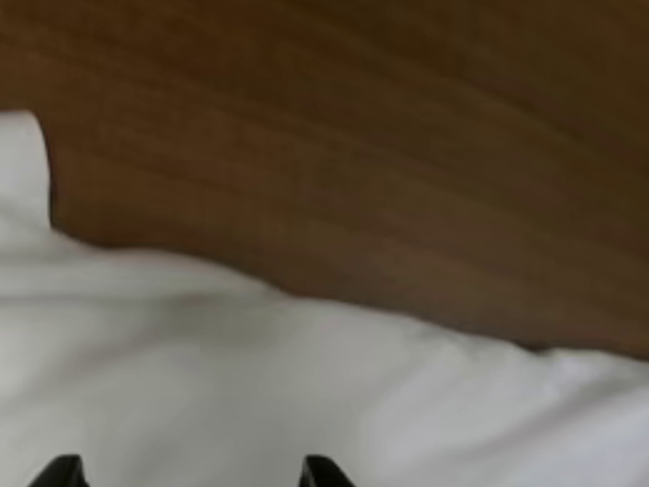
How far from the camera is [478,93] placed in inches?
12.96

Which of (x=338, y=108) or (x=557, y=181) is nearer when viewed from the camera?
(x=338, y=108)

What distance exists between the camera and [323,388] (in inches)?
10.58

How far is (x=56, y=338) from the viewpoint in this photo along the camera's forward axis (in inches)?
8.06

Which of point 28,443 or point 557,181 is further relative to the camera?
point 557,181

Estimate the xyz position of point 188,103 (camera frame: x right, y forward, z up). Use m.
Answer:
(-0.043, 0.252, 0.044)

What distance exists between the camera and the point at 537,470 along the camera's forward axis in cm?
32.8

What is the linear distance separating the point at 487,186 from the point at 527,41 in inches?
2.70

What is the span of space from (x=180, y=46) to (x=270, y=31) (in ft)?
0.12

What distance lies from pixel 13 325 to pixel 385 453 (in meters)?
0.14

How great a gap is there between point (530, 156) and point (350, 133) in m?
0.09

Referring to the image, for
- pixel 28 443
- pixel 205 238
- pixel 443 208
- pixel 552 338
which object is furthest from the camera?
pixel 552 338

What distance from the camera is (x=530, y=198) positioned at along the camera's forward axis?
1.122ft

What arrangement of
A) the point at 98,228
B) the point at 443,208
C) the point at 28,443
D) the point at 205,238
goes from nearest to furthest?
the point at 28,443
the point at 98,228
the point at 205,238
the point at 443,208

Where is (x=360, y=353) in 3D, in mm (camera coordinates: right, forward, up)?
(11, 274, -36)

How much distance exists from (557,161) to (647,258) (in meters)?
0.07

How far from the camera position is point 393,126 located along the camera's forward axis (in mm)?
301

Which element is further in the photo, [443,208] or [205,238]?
[443,208]

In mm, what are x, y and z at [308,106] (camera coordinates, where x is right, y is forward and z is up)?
(-6, 279, 47)

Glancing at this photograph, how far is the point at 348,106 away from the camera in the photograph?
0.951 feet

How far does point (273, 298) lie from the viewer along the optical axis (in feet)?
0.83

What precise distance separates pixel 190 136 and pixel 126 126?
0.072 ft

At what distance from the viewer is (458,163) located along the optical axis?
0.32 metres
